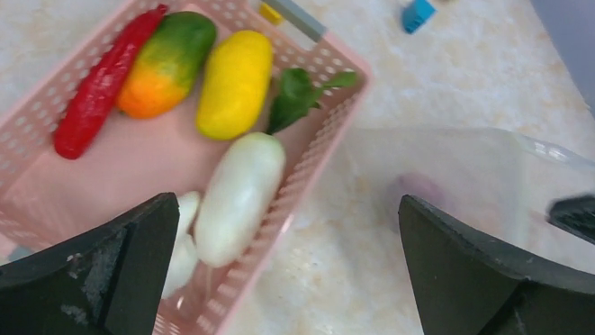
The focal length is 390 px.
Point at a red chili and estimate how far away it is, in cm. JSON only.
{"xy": [92, 104], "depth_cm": 31.5}
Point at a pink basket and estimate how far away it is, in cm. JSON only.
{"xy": [22, 197], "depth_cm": 32.2}
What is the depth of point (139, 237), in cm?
11.3
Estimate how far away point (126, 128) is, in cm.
36.3
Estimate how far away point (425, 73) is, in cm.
50.4
